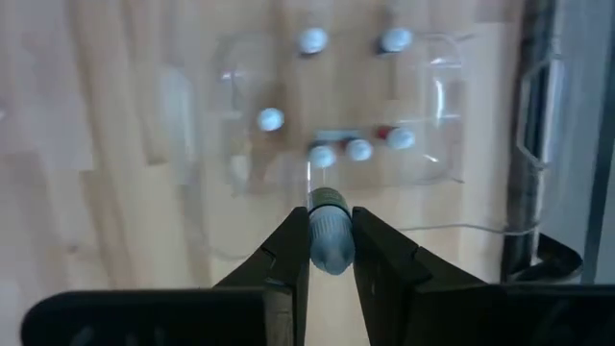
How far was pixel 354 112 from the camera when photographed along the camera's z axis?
29.6 centimetres

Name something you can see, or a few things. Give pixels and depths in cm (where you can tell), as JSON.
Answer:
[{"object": "clear bin", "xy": [432, 106]}, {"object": "small dropper bottle", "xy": [331, 232], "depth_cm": 9.7}]

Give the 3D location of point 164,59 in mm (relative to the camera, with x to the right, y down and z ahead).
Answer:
(-121, -96, 266)

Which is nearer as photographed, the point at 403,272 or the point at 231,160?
the point at 403,272

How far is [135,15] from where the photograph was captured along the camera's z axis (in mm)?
257

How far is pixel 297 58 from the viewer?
28.0 cm

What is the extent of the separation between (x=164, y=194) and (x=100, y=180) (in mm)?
57

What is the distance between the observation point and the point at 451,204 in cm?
32.8

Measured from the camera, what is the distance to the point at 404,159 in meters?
0.311

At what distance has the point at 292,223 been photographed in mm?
90

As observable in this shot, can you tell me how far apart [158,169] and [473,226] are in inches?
12.84

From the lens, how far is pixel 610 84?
1.045 feet

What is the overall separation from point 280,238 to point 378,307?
0.096 feet

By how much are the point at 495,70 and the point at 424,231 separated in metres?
0.175

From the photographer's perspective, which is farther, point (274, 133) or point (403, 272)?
point (274, 133)

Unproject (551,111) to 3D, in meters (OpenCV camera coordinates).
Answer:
(0.245, -0.060, 0.309)

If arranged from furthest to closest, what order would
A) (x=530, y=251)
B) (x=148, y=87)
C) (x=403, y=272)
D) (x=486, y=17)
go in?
1. (x=530, y=251)
2. (x=486, y=17)
3. (x=148, y=87)
4. (x=403, y=272)

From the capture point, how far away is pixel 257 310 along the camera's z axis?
0.035 metres
